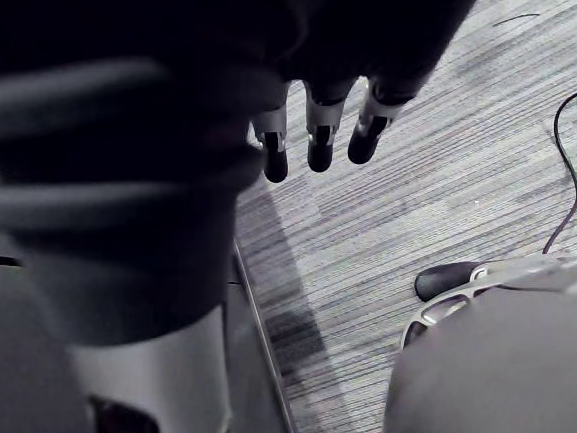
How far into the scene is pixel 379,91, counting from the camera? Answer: 10.8cm.
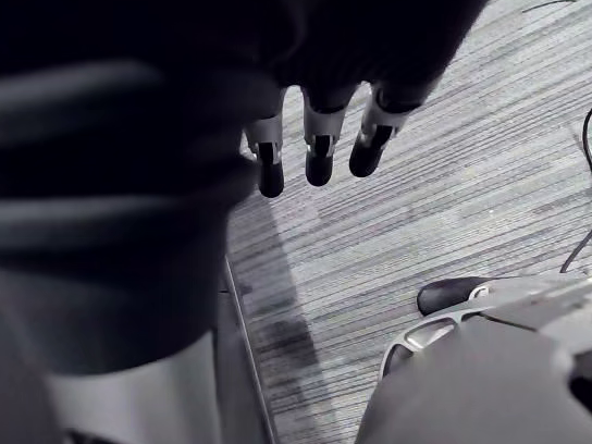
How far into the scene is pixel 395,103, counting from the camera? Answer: 10.8cm.
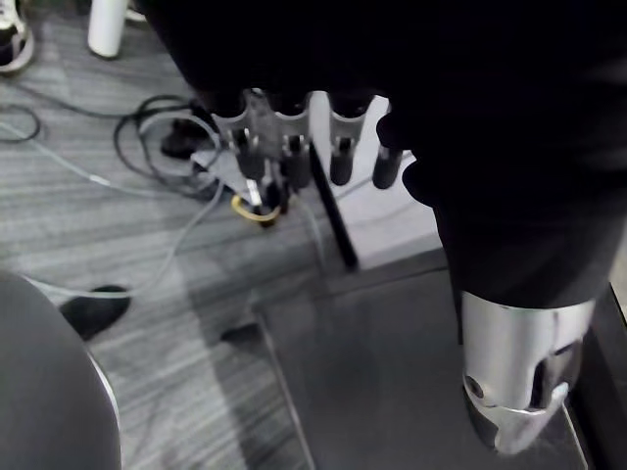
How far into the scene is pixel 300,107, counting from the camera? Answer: 11.4cm.
